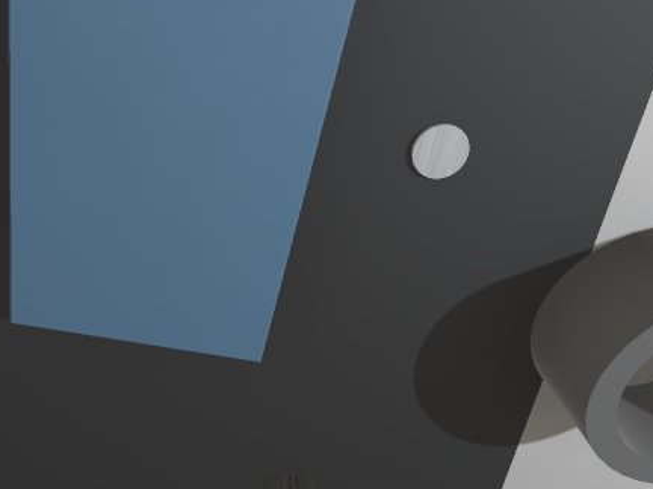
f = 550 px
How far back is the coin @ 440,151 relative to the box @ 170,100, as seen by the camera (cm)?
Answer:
5.0cm
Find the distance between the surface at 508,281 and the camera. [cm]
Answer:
26.0cm
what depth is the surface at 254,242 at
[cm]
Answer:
20.3cm
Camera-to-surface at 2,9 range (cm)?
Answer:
18.0cm
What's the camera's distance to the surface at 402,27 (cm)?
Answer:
20.4cm
